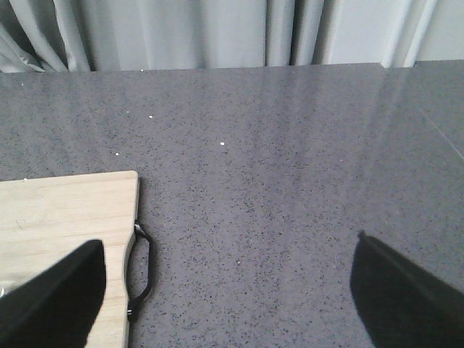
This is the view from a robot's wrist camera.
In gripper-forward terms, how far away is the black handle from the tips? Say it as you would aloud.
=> one hundred seventy millimetres
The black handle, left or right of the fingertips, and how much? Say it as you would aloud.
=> left by ninety-two millimetres
